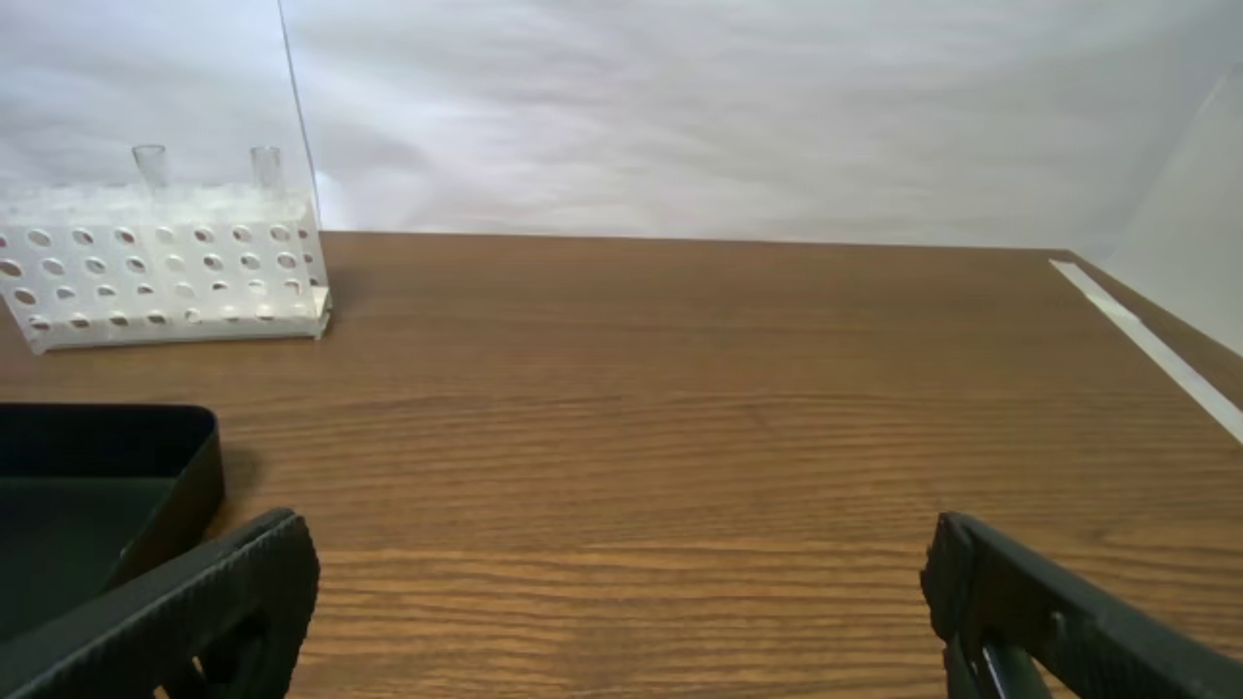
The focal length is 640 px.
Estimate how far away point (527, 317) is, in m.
0.493
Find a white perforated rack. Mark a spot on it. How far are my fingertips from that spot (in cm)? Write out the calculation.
Where the fingertips would meet: at (624, 544), depth ≈ 9.8 cm
White perforated rack: at (187, 263), depth ≈ 40.4 cm
Ahead = object depth - fingertip depth = 40.4 - 9.8 = 30.6 cm
Right of the fingertips ≈ -28.0 cm
Down from the fingertips ≈ -8.9 cm
Distance = √(ahead² + right² + down²) = √(30.6² + (-28.0)² + (-8.9)²) = 42.4 cm
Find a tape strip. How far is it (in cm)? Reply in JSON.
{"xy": [1214, 404], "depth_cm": 45.9}
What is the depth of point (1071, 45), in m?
0.564
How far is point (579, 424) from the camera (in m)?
0.391
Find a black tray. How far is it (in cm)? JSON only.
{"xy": [109, 466], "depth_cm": 32.0}
